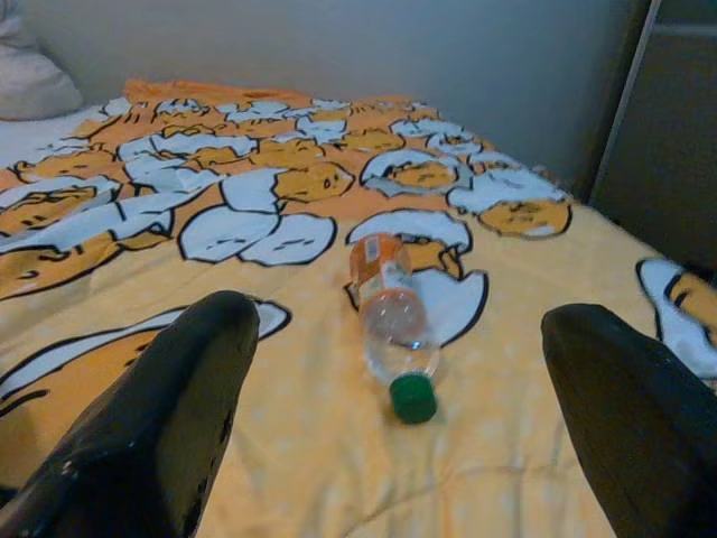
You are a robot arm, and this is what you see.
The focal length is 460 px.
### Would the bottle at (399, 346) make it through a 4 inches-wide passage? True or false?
true

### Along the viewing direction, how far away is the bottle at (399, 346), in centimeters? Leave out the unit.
35.6

